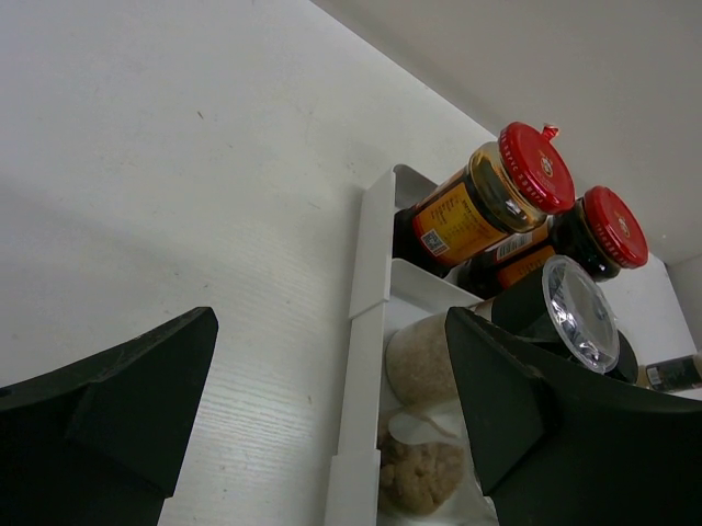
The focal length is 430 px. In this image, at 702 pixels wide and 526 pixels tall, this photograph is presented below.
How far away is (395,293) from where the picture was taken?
332mm

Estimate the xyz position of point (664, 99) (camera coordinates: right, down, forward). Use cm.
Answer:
(40.6, -21.5, 53.5)

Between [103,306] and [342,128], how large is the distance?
0.262 meters

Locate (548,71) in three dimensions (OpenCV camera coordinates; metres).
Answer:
(0.254, -0.244, 0.522)

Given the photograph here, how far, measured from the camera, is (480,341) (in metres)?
0.114

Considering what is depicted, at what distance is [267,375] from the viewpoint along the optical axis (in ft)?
0.828

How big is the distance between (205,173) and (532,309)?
220mm

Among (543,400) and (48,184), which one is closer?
(543,400)

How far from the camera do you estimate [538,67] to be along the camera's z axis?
0.520m

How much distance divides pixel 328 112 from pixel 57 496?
1.225 feet

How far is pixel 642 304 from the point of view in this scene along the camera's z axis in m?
0.626

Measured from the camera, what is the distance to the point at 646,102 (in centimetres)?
54.0

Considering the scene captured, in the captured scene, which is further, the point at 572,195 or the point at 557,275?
the point at 572,195

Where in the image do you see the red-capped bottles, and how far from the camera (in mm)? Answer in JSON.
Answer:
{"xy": [516, 181], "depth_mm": 252}

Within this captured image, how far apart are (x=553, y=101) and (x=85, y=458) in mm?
632

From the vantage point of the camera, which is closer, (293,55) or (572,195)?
(572,195)

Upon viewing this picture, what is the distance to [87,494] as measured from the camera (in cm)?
7.7

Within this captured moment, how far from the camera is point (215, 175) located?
11.54 inches
